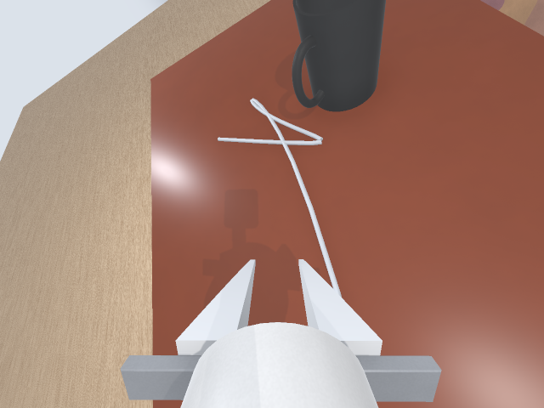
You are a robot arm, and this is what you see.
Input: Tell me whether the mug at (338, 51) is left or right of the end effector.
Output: right
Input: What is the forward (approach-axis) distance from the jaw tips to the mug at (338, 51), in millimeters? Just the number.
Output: 96
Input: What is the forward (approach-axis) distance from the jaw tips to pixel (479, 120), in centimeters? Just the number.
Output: 8.8
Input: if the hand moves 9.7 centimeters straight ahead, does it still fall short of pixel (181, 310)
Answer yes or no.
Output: No.
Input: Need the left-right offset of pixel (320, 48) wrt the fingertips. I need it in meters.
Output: right by 0.043
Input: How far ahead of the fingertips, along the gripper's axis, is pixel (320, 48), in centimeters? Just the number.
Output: 10.1
